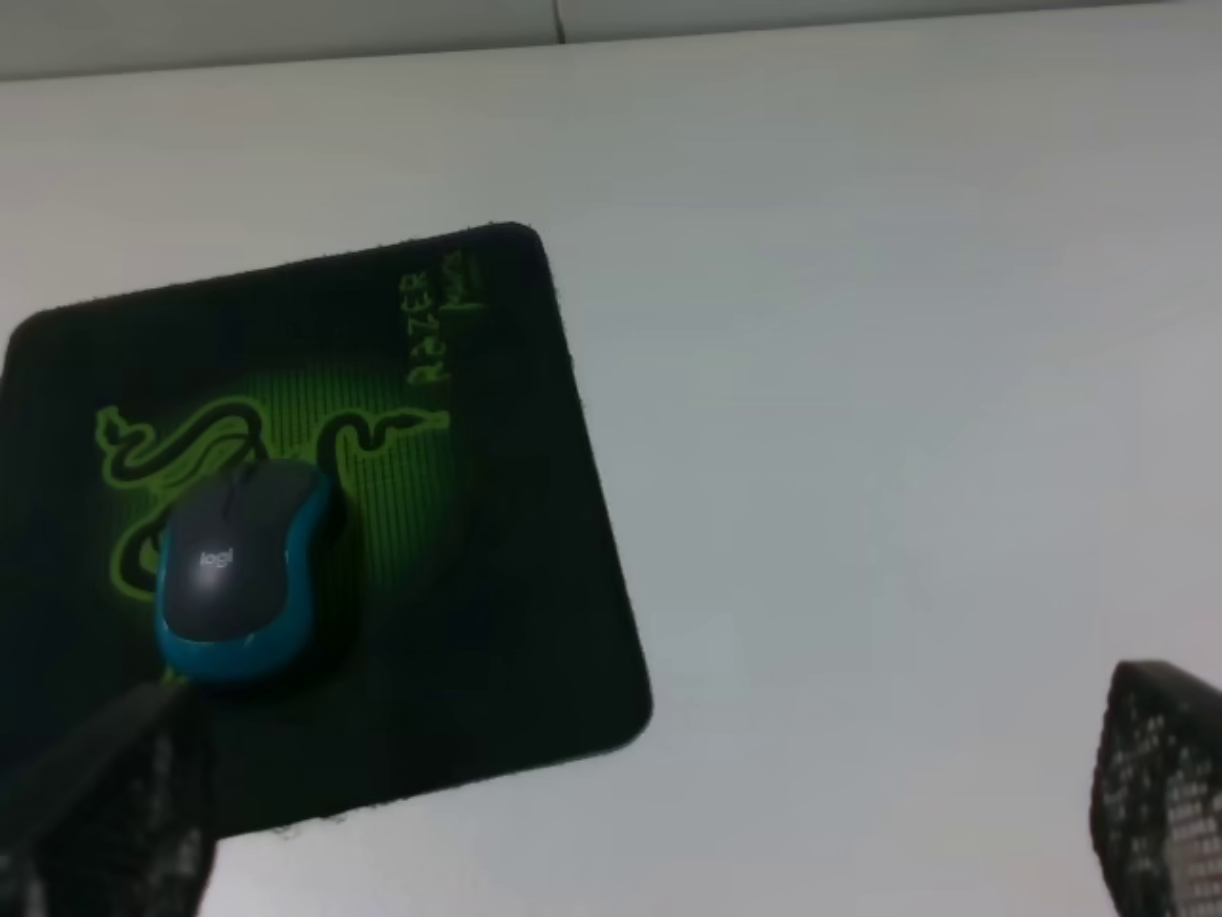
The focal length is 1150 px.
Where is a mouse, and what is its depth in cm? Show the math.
Position in the image: (243, 533)
Endpoints: (159, 558), (314, 580)
Size in the image = sqrt((314 - 159)^2 + (580 - 558)^2) = 157 px
Real size ≈ 5.5 cm
Distance from the camera = focal length * real size / size in the image = 1150 * 5.5 / 157 = 40.3 cm
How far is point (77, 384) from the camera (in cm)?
50.9
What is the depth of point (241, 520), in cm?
40.7
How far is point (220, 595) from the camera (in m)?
0.39
